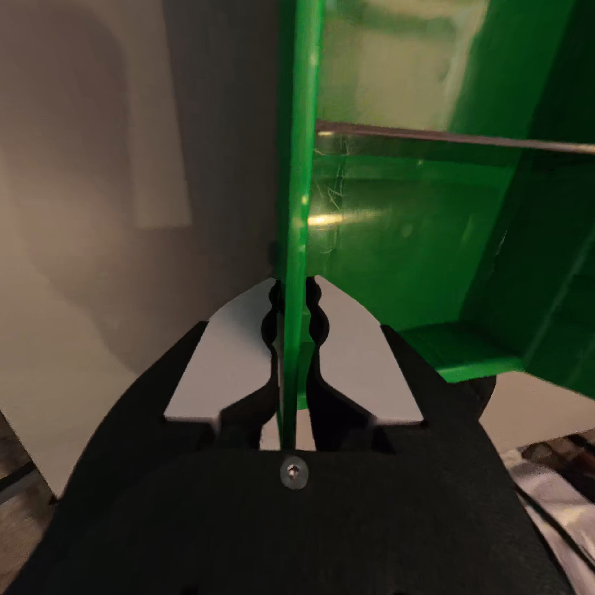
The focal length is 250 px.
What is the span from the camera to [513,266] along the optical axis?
7.86 inches

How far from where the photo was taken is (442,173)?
16.9 cm

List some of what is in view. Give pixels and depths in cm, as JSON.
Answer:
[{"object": "single dark divider", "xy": [467, 139], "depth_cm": 11.2}, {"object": "pale counter", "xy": [64, 370], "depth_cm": 16.4}]

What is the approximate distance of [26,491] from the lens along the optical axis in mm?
1080

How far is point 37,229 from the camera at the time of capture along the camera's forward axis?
12.9 centimetres

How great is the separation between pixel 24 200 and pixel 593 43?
1.048 ft

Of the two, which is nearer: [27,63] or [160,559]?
[160,559]

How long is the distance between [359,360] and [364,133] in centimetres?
9.4

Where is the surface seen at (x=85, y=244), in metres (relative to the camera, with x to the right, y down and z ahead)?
(-0.116, -0.029, 0.137)

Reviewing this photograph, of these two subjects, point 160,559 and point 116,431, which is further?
point 116,431

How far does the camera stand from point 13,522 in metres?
1.13

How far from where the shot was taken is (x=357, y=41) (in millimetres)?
127

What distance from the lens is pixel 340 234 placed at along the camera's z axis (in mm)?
170

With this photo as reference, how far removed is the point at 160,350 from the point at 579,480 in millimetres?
2145

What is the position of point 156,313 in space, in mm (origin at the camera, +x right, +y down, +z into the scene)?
(-92, 11, 163)

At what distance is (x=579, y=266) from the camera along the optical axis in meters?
0.17

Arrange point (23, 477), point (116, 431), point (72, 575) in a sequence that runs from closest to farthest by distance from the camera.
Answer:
point (72, 575), point (116, 431), point (23, 477)

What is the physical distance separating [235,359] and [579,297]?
227 millimetres
